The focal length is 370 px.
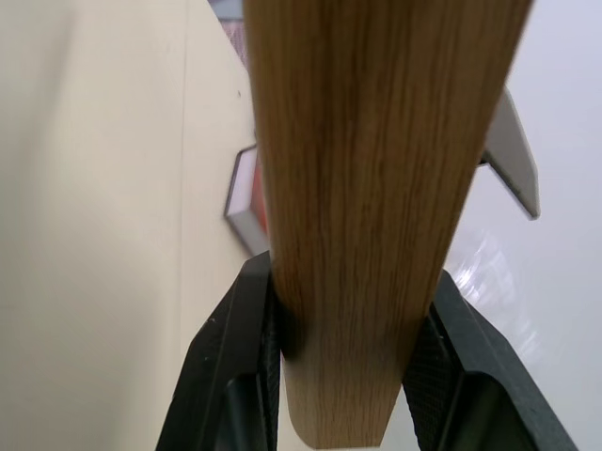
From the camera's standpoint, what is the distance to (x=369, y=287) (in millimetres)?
62

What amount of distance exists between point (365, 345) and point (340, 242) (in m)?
0.026

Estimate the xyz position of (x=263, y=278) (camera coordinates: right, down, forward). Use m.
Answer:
(-0.006, 0.011, 0.074)

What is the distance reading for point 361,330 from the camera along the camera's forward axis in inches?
2.69

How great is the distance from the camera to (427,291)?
63 millimetres

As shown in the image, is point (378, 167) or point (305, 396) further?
point (305, 396)

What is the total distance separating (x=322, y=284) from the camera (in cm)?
6.2

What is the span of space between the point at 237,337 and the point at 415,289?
31 millimetres

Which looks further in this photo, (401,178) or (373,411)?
(373,411)

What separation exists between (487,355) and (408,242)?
0.022 metres

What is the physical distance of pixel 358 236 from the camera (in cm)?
5.7

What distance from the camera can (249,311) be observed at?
6.5 centimetres

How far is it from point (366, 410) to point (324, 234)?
0.059 meters

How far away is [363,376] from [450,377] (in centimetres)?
2.4

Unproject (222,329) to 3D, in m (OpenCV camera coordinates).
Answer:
(-0.013, 0.018, 0.063)

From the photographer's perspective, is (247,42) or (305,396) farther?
(305,396)

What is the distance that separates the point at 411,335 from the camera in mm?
69

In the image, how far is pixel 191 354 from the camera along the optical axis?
6.1 centimetres

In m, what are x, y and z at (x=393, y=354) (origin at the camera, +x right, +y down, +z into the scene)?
(0.019, 0.026, 0.073)

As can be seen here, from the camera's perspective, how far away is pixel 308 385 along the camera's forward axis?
3.35 inches
